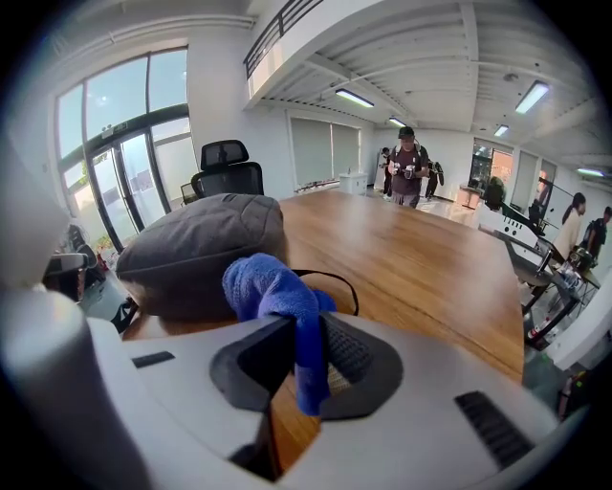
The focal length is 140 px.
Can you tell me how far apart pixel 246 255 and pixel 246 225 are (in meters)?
0.042

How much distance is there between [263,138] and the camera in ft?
10.113

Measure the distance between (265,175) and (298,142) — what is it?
1.438 meters

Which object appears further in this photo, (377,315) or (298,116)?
(298,116)

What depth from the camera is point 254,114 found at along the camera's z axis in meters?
2.694

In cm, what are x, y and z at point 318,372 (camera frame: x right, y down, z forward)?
(0.8, 9.6, 8.3)

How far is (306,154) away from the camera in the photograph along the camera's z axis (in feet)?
13.073

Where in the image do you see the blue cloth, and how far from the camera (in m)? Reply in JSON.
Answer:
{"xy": [276, 297], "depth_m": 0.105}

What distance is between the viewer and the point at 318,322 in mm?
94

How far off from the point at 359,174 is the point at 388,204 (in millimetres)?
4161

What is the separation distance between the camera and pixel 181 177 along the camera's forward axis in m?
2.486

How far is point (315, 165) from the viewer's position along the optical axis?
429.7cm

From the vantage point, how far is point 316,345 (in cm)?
8.9

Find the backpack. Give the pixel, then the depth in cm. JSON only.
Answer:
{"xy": [196, 250], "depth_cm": 15.4}

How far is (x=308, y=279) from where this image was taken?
264 millimetres

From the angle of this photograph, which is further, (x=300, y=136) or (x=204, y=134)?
(x=300, y=136)

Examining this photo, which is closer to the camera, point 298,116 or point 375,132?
point 298,116

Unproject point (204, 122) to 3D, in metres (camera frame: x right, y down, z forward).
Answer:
(-2.202, -2.517, 2.171)

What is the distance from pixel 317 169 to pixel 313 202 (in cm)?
428.9
